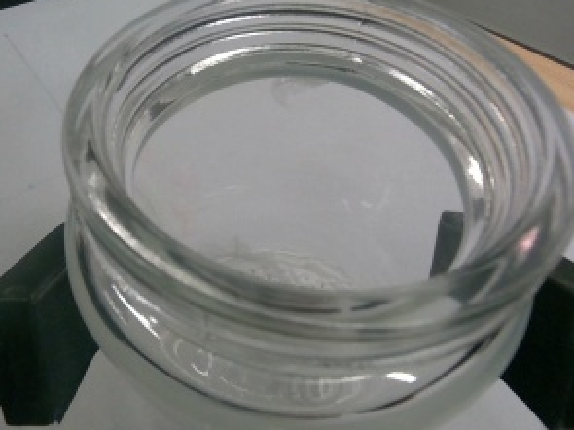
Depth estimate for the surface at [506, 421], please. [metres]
0.188 metres
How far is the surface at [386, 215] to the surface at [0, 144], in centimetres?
25.2 centimetres
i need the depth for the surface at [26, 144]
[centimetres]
26.4 centimetres
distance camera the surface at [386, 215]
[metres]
0.253 metres
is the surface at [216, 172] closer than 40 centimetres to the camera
Yep
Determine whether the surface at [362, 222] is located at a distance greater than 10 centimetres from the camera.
Yep
